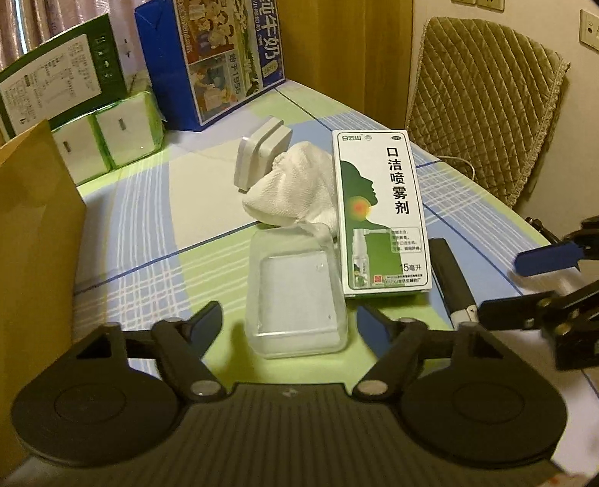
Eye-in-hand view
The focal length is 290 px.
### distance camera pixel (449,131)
Around 66.0 centimeters

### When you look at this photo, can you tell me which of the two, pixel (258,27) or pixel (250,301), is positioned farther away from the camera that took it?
Pixel (258,27)

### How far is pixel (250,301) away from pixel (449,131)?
Around 73.1 centimeters

